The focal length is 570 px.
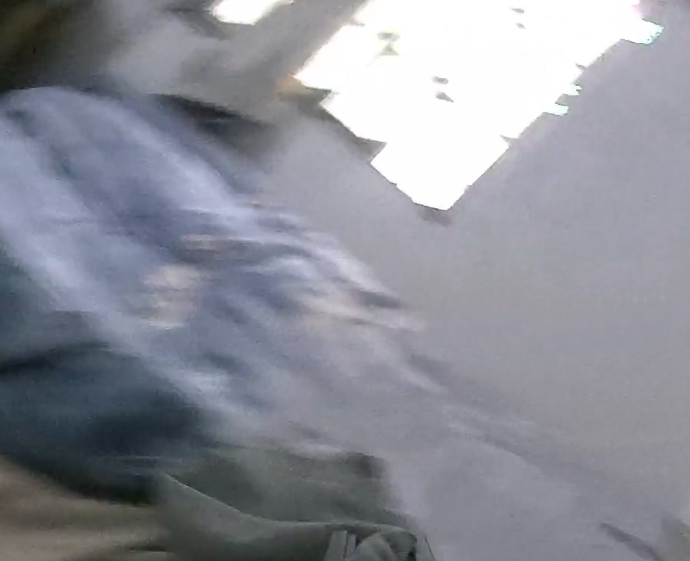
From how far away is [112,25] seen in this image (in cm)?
135.2

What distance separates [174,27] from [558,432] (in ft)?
4.982

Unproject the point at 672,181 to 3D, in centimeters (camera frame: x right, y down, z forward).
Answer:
(96.2, -34.4, 151.2)

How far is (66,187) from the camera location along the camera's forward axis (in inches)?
31.58

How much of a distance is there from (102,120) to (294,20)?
0.540 meters

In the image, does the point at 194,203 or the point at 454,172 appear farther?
the point at 454,172

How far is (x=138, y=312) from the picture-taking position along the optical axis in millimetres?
699

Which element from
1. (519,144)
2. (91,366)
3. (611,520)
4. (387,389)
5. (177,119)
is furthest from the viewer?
(519,144)

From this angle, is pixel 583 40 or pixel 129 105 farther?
pixel 583 40

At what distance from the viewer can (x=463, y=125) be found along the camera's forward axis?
1582mm

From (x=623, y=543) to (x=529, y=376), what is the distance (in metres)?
0.543

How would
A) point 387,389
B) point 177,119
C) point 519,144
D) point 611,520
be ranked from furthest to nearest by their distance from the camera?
point 519,144 → point 177,119 → point 611,520 → point 387,389

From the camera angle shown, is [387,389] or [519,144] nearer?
[387,389]

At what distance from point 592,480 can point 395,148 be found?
1.015m

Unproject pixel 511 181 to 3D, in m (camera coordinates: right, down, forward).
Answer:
(0.436, -0.276, 1.479)

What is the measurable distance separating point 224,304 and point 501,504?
58.5 cm

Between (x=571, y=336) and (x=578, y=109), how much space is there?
25.63 inches

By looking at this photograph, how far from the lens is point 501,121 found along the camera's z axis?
158.9cm

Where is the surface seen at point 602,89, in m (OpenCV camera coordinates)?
(0.726, -0.592, 1.497)

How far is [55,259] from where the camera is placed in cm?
63.1

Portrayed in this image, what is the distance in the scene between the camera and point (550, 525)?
3.097 ft

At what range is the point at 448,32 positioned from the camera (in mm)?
1568

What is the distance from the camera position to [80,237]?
0.722 m
